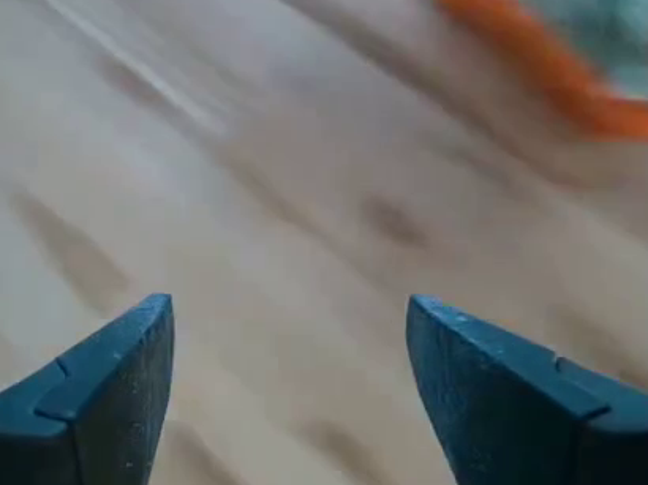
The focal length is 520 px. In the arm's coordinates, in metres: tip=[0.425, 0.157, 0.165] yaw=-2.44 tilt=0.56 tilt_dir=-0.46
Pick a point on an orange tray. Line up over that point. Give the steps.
Orange tray: at (614, 116)
Spot straight below the gripper: (345, 306)
Offset right in the picture ≈ 0.123 m
Offset up in the picture ≈ 0.086 m
Picture right, in the arm's axes = (cos(yaw), sin(yaw)) = (cos(-2.44), sin(-2.44)) = (-0.764, -0.645)
Picture up, in the arm's axes = (-sin(yaw), cos(yaw)) = (0.645, -0.764)
Move = offset right · picture right + offset up · picture up = 0.123 · (-0.764, -0.645) + 0.086 · (0.645, -0.764) = (-0.039, -0.145) m
New position = tip + move = (0.425, 0.157) + (-0.039, -0.145) = (0.386, 0.012) m
Distance to move = √((-0.039)² + (-0.145)²) = 0.150 m
Lined up before moving (within 0.02 m)? 0.150 ≥ 0.02, so no
